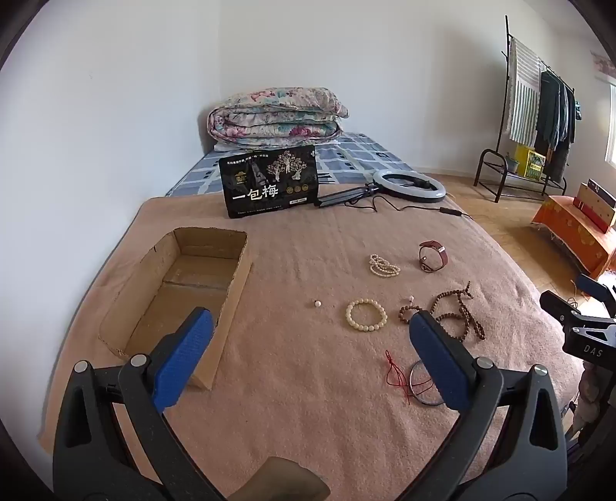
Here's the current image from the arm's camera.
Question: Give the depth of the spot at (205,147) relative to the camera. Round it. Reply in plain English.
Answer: 115 cm from the camera.

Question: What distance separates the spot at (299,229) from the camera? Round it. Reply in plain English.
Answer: About 51 cm.

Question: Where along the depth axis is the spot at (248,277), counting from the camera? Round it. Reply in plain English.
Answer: The spot at (248,277) sits about 39 cm away.

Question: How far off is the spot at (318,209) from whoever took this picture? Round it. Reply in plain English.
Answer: 59 cm, roughly.

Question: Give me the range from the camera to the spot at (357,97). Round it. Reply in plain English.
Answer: I'd estimate 146 cm.

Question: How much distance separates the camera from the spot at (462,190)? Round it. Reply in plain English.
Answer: Roughly 161 cm from the viewpoint.

